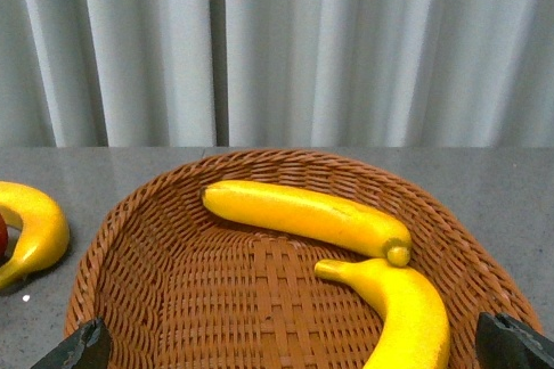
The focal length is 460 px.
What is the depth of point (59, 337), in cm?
31.7
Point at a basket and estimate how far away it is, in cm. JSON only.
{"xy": [239, 350], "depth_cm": 29.2}
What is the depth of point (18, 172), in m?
0.565
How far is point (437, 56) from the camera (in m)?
0.612
